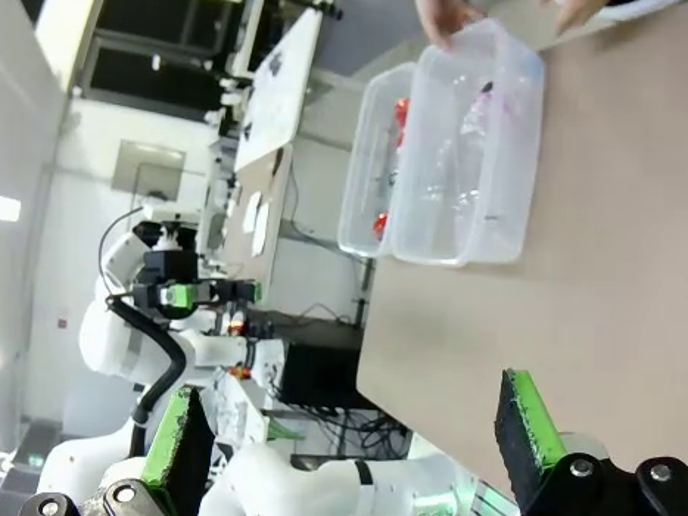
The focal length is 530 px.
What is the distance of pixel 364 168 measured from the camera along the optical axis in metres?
0.986

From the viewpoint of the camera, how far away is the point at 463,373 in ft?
2.451

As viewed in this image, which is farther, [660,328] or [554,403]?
[554,403]

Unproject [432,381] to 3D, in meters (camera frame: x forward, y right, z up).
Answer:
(0.821, 0.139, -0.193)

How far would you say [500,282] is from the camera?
710 millimetres

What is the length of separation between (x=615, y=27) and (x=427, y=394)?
1.958 feet

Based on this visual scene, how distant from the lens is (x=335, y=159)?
3162mm

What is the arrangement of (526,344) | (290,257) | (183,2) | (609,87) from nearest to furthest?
(609,87), (526,344), (290,257), (183,2)

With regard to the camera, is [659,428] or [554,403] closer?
[659,428]

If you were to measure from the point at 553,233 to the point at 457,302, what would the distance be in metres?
0.215

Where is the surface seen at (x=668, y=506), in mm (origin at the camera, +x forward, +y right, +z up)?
(82, 63, -47)

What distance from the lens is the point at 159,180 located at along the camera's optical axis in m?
4.600

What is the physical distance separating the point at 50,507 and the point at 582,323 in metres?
0.570

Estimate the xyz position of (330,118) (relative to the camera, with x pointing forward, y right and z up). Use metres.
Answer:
(3.243, -0.081, 0.861)

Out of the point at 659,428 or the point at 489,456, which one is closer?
the point at 659,428

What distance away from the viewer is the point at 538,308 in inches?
24.83

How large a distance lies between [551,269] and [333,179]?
8.546ft

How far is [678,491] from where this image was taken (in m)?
0.085

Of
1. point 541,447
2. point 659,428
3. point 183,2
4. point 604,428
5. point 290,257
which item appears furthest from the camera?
point 183,2

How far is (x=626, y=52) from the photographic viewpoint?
53.7 cm

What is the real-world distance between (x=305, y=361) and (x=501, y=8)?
1573 millimetres

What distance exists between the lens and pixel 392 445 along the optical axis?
2256mm

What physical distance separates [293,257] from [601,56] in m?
2.703
